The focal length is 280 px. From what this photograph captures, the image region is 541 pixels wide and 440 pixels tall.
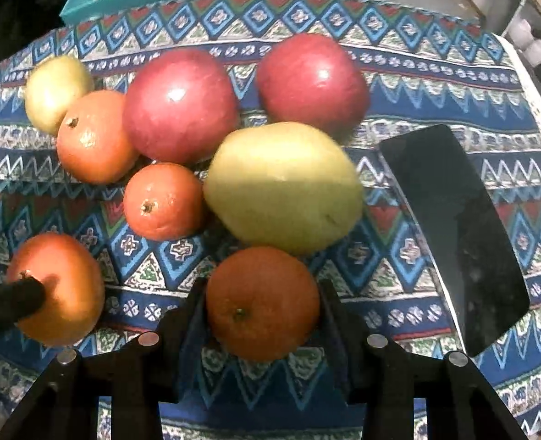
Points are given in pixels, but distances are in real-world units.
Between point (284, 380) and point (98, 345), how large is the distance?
0.11 m

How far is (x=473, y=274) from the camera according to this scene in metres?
0.15

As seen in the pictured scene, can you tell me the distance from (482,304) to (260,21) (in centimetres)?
28.2

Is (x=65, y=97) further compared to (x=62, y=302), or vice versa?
(x=65, y=97)

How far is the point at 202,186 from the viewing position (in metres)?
0.15

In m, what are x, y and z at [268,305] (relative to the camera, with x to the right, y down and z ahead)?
(-0.001, 0.028, 0.090)

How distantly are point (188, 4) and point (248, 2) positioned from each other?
5.9 centimetres

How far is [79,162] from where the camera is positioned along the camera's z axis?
0.456 ft

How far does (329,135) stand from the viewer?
0.16m

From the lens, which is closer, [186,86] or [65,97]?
[186,86]

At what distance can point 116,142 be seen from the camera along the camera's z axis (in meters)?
0.14

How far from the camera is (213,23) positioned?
0.21 m

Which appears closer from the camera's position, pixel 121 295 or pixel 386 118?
pixel 121 295

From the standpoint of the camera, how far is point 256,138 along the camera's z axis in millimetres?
128

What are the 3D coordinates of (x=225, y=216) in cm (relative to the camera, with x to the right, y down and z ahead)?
(-2.1, -0.2, 13.4)

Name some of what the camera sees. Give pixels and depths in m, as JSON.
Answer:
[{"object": "yellow-green pear", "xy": [284, 188], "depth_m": 0.121}, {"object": "black phone", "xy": [453, 235], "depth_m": 0.156}]

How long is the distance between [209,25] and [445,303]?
28.6 centimetres

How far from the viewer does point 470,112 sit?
189 millimetres
